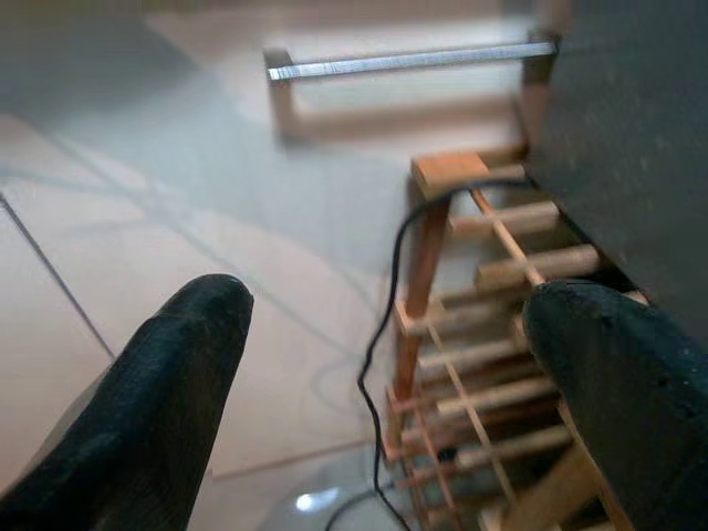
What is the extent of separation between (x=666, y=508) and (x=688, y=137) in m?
0.192

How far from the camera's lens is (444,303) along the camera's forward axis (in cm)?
45.9

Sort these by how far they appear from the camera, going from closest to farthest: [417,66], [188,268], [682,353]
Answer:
[682,353] < [417,66] < [188,268]

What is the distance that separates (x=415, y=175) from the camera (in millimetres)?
341

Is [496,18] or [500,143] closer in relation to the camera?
[496,18]

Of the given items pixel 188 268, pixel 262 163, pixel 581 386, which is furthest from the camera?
pixel 188 268

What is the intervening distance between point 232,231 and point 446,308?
0.232m

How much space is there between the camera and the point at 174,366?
0.213ft

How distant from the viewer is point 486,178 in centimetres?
32.0

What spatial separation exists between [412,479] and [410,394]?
0.633ft

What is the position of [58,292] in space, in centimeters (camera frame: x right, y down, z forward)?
(-23.6, 2.4, 35.9)

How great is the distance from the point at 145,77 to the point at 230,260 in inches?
6.30

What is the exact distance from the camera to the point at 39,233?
317 mm

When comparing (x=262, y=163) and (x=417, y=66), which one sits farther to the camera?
(x=262, y=163)

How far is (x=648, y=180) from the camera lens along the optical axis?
0.221 metres

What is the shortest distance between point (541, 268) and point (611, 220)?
0.153 feet

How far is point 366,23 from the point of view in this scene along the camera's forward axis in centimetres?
26.3

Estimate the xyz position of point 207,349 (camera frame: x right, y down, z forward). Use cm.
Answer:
(-2.4, 1.5, 7.6)

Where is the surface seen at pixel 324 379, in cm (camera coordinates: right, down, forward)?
(-3.0, 14.6, 55.0)

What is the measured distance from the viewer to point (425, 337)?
0.486 metres

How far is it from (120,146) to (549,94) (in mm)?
277

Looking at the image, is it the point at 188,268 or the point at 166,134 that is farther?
the point at 188,268

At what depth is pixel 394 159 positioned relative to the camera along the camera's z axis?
0.340m
